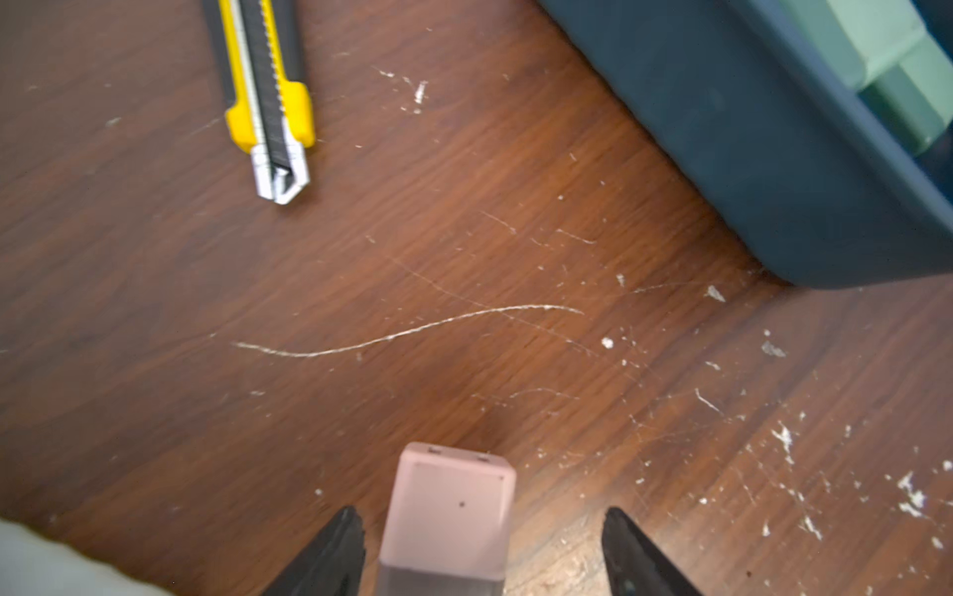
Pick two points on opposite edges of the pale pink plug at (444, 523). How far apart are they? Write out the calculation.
Physical span ≈ 3.8 cm
Opposite edges: (386, 517), (509, 531)
Span in the image = √((509 − 386)² + (531 − 517)²) = 124 px
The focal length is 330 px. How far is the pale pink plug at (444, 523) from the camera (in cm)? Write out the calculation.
Distance = focal length × physical span / span in the image = 330 × 3.8 / 124 = 10.1 cm
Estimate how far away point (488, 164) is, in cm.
15.1
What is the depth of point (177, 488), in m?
0.121
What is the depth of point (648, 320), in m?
0.150
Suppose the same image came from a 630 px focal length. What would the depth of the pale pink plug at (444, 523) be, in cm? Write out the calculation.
Distance = focal length × physical span / span in the image = 630 × 3.8 / 124 = 19.3 cm
